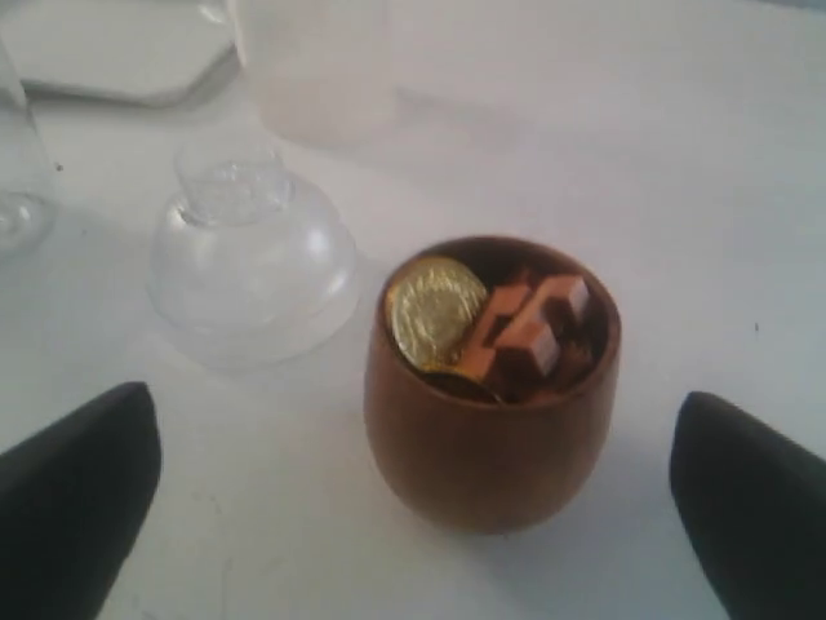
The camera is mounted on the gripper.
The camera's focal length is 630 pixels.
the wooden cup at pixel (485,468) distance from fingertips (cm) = 5
